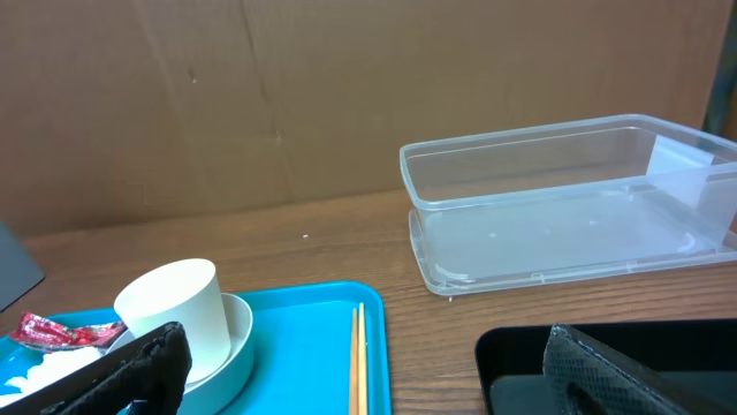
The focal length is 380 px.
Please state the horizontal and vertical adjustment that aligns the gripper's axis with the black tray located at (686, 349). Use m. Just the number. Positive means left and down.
[-0.221, +0.125]
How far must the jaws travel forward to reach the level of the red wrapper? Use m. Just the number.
0.207
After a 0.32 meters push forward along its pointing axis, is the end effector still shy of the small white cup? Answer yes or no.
no
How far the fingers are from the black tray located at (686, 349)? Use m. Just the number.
0.281
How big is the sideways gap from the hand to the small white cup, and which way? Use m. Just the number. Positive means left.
+0.176
